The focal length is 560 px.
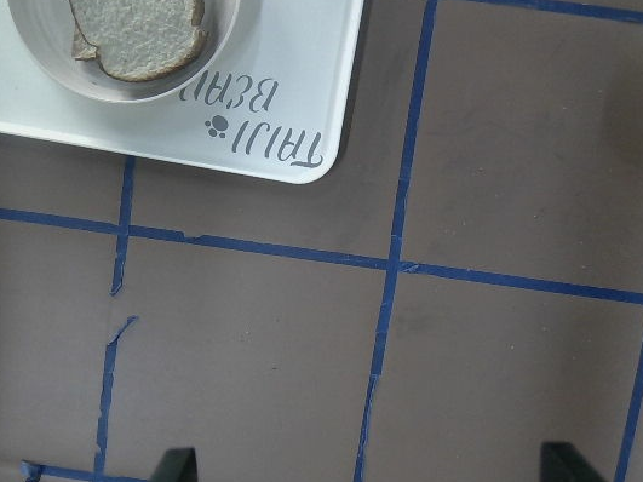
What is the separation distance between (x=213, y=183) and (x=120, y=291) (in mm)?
129

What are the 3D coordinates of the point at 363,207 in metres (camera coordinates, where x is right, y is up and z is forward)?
(0.038, 0.030, 0.498)

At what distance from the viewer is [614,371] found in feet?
1.644

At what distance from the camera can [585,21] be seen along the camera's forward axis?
18.77 inches

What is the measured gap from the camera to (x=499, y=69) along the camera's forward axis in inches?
19.03

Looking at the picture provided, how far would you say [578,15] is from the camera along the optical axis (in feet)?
1.564

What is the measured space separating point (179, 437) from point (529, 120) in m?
0.426

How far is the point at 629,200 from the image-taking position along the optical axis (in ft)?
1.600

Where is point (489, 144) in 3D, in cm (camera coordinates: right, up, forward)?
(14.7, 8.4, 48.9)

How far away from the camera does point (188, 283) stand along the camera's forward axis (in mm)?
505

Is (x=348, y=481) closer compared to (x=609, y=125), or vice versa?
(x=609, y=125)

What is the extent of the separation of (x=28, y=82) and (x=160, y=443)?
0.348m

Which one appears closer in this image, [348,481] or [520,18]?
[520,18]

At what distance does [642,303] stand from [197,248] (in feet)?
1.314

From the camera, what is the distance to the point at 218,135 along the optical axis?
0.498 meters

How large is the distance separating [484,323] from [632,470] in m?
0.196

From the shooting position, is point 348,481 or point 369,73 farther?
point 348,481

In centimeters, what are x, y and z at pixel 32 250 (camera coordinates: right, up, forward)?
(-26.2, -0.8, 51.0)

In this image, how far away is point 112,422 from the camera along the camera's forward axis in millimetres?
518

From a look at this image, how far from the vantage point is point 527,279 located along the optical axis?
49.7cm

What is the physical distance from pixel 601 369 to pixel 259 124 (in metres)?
0.378
